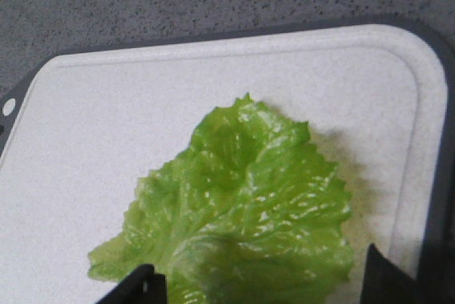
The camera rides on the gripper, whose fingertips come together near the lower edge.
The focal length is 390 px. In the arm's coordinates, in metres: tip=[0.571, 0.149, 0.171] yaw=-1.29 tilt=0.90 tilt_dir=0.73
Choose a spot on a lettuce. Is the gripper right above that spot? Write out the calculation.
Lettuce: at (240, 231)
Spot straight below the gripper: (296, 299)
Error right in the picture ≈ -0.016 m
Error up in the picture ≈ 0.024 m
Picture right, in the arm's axes = (cos(yaw), sin(yaw)) = (cos(-1.29), sin(-1.29)) = (0.277, -0.961)
Picture up, in the arm's axes = (-sin(yaw), cos(yaw)) = (0.961, 0.277)
Move = error right × picture right + error up × picture up = -0.016 × (0.277, -0.961) + 0.024 × (0.961, 0.277) = (0.019, 0.022) m
New position = tip + move = (0.571, 0.149) + (0.019, 0.022) = (0.590, 0.171) m
Distance to move = √(0.019² + 0.022²) = 0.029 m
Lined up (within 0.02 m)? 0.029 ≥ 0.02, so no
